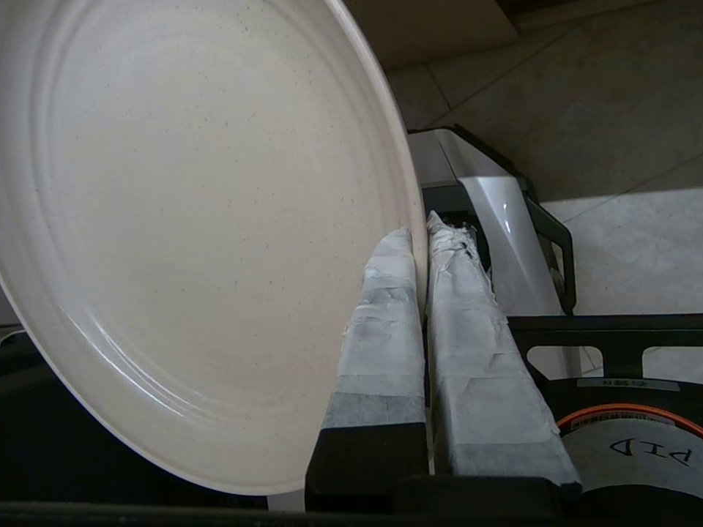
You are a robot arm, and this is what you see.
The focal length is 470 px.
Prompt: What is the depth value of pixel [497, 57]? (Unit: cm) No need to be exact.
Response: Approximately 98 cm

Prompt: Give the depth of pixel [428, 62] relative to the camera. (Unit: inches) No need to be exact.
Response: Approximately 41 in

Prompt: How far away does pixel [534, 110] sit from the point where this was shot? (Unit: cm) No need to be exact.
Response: Approximately 98 cm

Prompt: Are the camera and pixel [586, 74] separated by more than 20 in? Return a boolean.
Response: True

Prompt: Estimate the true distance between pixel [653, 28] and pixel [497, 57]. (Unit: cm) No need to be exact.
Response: Approximately 30 cm

